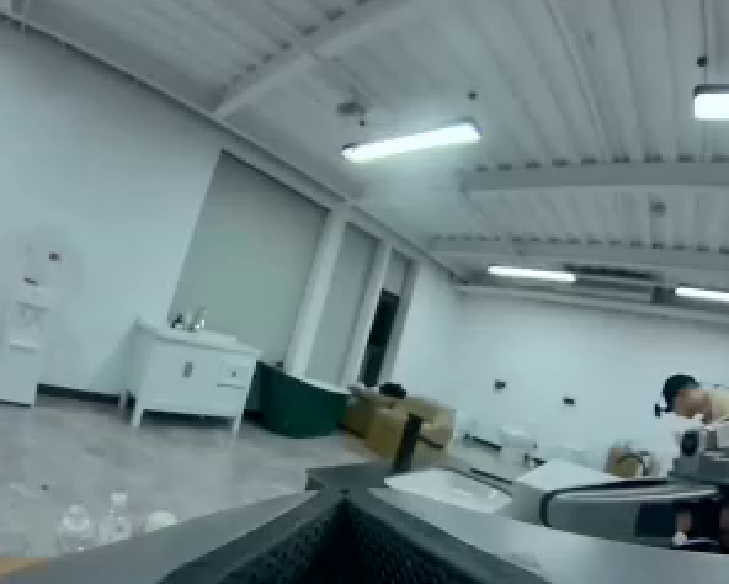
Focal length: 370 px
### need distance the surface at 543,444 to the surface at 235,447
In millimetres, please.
4181

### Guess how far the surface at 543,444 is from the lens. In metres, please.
4.781

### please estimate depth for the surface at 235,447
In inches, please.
113.0

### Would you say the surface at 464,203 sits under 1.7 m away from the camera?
no

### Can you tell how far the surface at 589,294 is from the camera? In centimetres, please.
475.1

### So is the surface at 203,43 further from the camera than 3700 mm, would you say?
no

